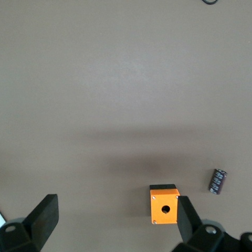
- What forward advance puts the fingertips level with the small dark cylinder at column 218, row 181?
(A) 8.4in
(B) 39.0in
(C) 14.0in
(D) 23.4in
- (C)
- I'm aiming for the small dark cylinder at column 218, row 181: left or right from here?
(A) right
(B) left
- (A)
